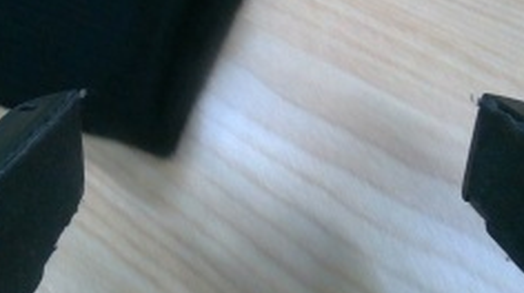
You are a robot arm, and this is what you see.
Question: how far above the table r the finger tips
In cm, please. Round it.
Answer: Approximately 3 centimeters.

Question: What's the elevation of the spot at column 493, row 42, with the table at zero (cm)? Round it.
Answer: Approximately 0 centimeters.

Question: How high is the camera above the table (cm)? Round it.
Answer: Approximately 13 centimeters.

